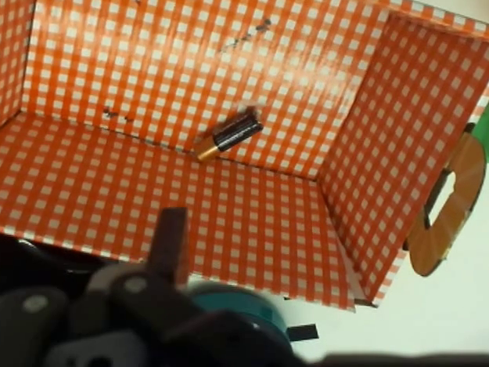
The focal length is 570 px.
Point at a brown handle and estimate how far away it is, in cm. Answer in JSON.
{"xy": [465, 189], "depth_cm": 27.7}
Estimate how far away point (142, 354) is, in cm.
11.0
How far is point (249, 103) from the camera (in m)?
0.384
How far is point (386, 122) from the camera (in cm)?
34.9
